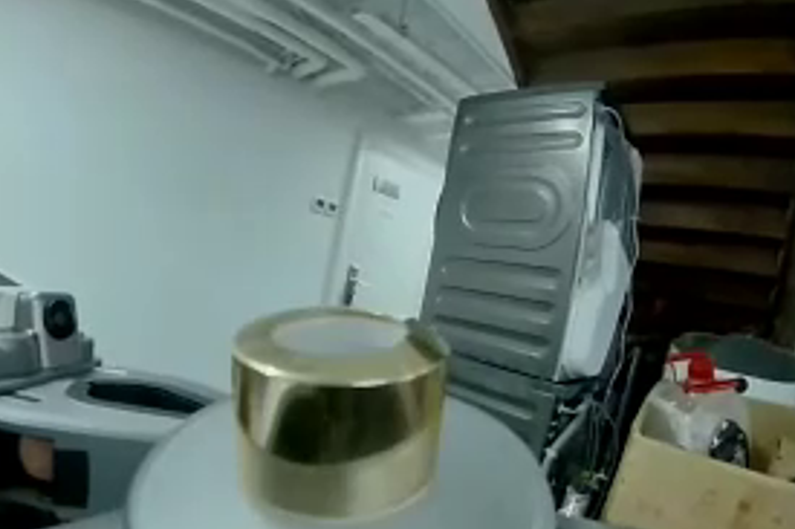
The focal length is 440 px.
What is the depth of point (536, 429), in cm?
110.8
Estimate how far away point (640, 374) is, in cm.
228.2
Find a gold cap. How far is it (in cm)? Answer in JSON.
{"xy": [336, 391], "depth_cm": 5.0}
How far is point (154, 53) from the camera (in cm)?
203.5
